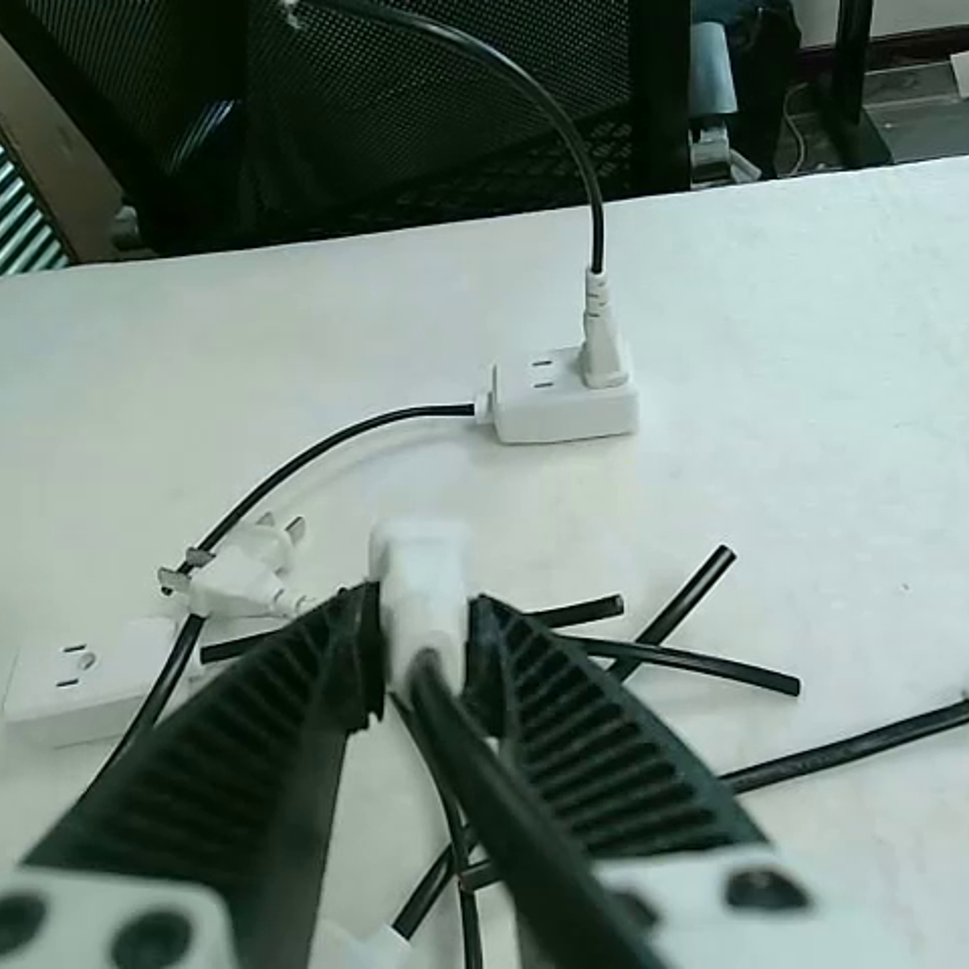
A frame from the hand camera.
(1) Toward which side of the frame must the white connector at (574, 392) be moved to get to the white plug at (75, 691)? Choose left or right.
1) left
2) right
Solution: 1
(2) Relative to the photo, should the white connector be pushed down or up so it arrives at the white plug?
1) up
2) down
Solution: 2
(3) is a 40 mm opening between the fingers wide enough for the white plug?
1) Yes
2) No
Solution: 1
